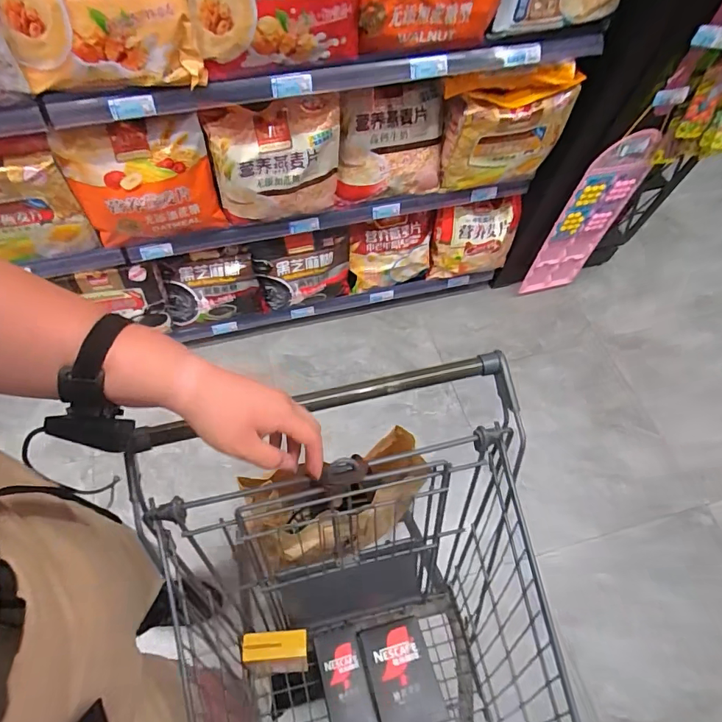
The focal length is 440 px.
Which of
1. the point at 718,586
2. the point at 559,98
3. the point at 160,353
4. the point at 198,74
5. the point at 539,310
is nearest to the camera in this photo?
the point at 160,353

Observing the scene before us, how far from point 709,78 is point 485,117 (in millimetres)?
517

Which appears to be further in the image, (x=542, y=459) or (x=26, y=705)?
(x=542, y=459)

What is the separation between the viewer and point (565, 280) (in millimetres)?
1702

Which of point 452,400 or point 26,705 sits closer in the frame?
point 26,705

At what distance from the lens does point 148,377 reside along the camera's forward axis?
0.37 m

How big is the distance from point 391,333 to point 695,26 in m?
1.06

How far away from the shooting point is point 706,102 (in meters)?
1.12

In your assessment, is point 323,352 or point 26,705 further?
point 323,352

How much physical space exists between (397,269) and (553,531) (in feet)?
3.05

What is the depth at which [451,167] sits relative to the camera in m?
1.18

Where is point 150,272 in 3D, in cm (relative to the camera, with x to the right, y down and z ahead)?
(-62.3, -26.3, 125.1)

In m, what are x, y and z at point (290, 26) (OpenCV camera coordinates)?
(-0.128, -0.601, 0.760)

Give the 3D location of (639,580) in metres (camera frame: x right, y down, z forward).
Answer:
(0.771, 0.609, 1.338)

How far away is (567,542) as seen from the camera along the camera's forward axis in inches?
54.15

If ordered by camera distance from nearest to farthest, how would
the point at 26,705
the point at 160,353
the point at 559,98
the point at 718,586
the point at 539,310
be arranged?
1. the point at 26,705
2. the point at 160,353
3. the point at 559,98
4. the point at 718,586
5. the point at 539,310

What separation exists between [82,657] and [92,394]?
0.629ft

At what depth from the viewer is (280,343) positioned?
1592 millimetres

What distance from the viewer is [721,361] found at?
1676 mm

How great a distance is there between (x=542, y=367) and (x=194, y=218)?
1226mm

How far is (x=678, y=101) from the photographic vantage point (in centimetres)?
110.3

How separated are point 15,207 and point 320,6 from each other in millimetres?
779

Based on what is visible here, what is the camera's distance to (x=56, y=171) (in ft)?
2.96
